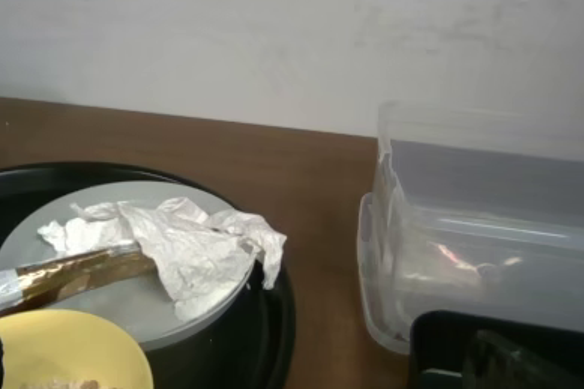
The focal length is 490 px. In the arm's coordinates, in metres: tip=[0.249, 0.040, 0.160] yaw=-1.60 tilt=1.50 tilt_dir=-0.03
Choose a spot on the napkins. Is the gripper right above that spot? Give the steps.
Napkins: pixel (189, 251)
Spot straight below the gripper: below the image
Gap right in the image ≈ -0.024 m
Gap up in the image ≈ 0.190 m
Image right, in the arm's axes = (cos(yaw), sin(yaw)) = (cos(-1.60), sin(-1.60)) = (-0.029, -1.000)
Image up, in the arm's axes = (-sin(yaw), cos(yaw)) = (1.000, -0.029)
Move = gap right * image right + gap up * image up = -0.024 * (-0.029, -1.000) + 0.190 * (1.000, -0.029) = (0.191, 0.018) m
Goal = tip + move = (0.249, 0.040) + (0.191, 0.018) = (0.440, 0.058) m
Distance to move = sqrt(0.191^2 + 0.018^2) = 0.192 m
Lined up (within 0.02 m)? 0.192 >= 0.02, so no
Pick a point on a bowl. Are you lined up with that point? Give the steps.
Bowl: pixel (114, 347)
Spot straight below the gripper: below the image
Gap right in the image ≈ -0.056 m
Gap up in the image ≈ 0.111 m
Image right, in the arm's axes = (cos(yaw), sin(yaw)) = (cos(-1.60), sin(-1.60)) = (-0.029, -1.000)
Image up, in the arm's axes = (-sin(yaw), cos(yaw)) = (1.000, -0.029)
Move = gap right * image right + gap up * image up = -0.056 * (-0.029, -1.000) + 0.111 * (1.000, -0.029) = (0.113, 0.053) m
Goal = tip + move = (0.249, 0.040) + (0.113, 0.053) = (0.362, 0.093) m
Distance to move = sqrt(0.113^2 + 0.053^2) = 0.125 m
Lined up (within 0.02 m)? 0.125 >= 0.02, so no
